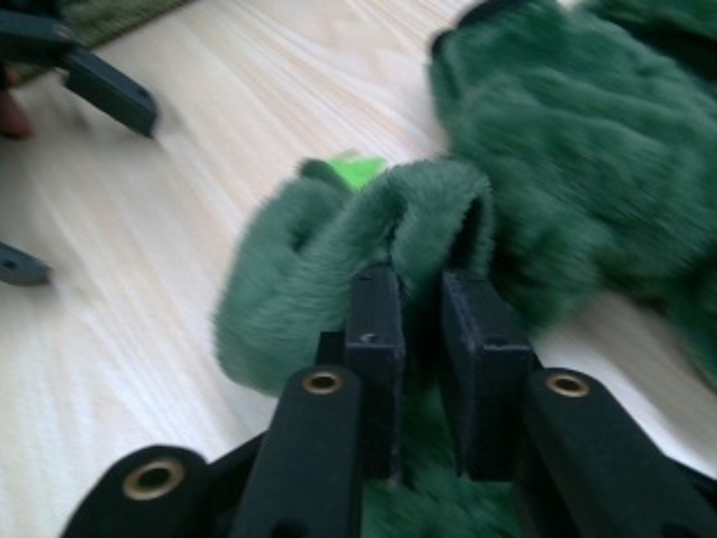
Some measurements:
Prompt: In this picture, how far from the camera is the point at x=343, y=171?
Response: 19.1 centimetres

Prompt: Check: the point at x=388, y=344 nearer than 4 centimetres to camera? Answer yes or no.
Response: no

Prompt: Say the depth of the point at x=140, y=153.
Response: 22.8 centimetres

